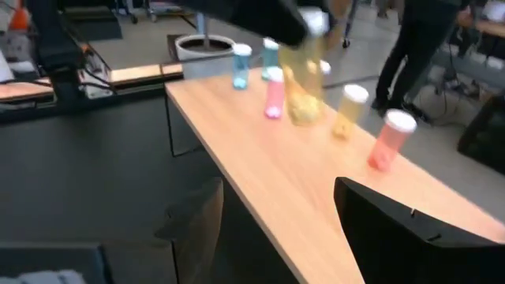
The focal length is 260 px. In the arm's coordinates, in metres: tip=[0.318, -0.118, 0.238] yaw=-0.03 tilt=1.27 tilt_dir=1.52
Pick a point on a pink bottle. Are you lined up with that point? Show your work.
Pink bottle: pixel (390, 138)
Where the gripper would land, going straight down: below the image
Offset right in the image ≈ 0.132 m
Offset up in the image ≈ 0.131 m
Image right, in the arm's axes = (cos(yaw), sin(yaw)) = (cos(-0.03), sin(-0.03)) = (1.000, -0.030)
Image up, in the arm's axes = (-sin(yaw), cos(yaw)) = (0.030, 1.000)
Move = offset right × image right + offset up × image up = 0.132 × (1.000, -0.030) + 0.131 × (0.030, 1.000) = (0.136, 0.127) m
New position = tip + move = (0.318, -0.118) + (0.136, 0.127) = (0.454, 0.009) m
Length of the move = √(0.136² + 0.127²) = 0.186 m
Lined up (within 0.02 m)? 0.186 ≥ 0.02, so no
